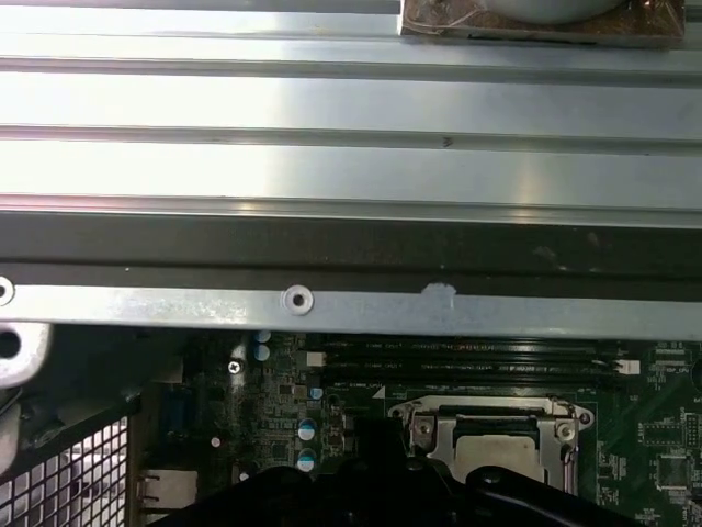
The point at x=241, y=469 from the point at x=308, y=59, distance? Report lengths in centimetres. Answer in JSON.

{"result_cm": 22.4}

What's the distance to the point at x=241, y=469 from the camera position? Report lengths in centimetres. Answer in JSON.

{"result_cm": 21.3}

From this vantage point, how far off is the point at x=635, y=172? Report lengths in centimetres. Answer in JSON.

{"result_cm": 24.7}

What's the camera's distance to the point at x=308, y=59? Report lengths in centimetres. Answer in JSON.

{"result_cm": 25.0}

